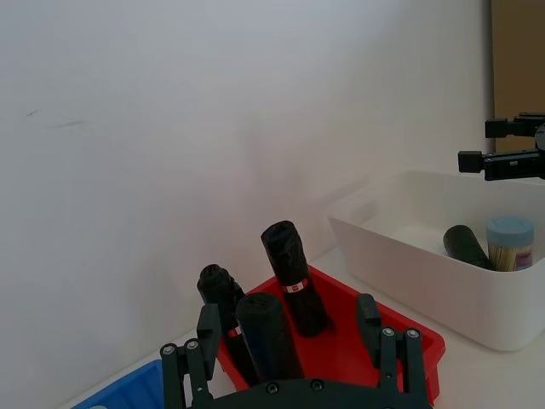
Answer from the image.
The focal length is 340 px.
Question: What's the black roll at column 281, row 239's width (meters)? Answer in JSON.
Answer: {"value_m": 0.038}

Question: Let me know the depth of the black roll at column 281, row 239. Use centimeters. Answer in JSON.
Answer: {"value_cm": 39.2}

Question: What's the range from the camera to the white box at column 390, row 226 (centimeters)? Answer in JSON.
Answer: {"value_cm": 60.8}

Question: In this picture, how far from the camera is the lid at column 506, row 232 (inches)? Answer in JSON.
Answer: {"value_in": 16.1}

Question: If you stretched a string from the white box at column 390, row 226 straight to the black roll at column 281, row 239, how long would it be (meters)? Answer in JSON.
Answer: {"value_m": 0.296}

